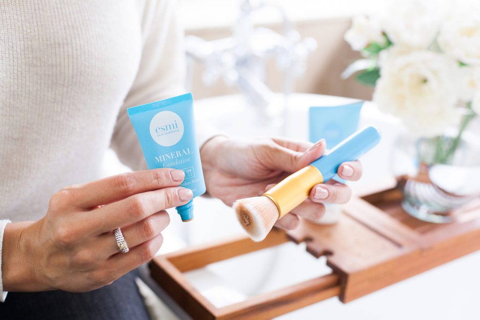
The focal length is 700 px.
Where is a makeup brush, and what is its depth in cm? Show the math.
Location: (299, 185)
Edges: (242, 225), (377, 130)
Span in the image = sqrt((377 - 242)**2 + (225 - 130)**2) = 165 px
Real span ~ 14.2 cm
Depth = focal length * real span / span in the image = 700 * 14.2 / 165 = 60.2 cm
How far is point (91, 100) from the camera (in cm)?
70.2
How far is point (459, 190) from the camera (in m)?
0.83
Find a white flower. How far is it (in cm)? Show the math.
Location: (418, 89)
Edges: (387, 50), (447, 124)
Span in the image = sqrt((447 - 387)**2 + (124 - 50)**2) = 95 px
Real span ~ 10.8 cm
Depth = focal length * real span / span in the image = 700 * 10.8 / 95 = 79.6 cm
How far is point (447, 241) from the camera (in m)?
0.79
